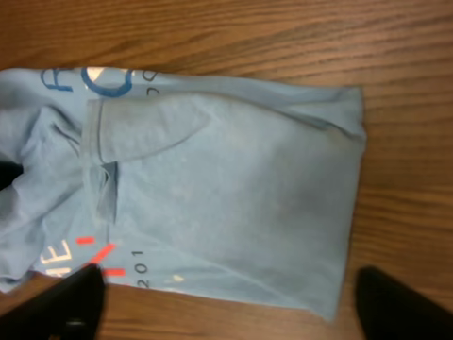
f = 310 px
The width of the shirt is 207 mm.
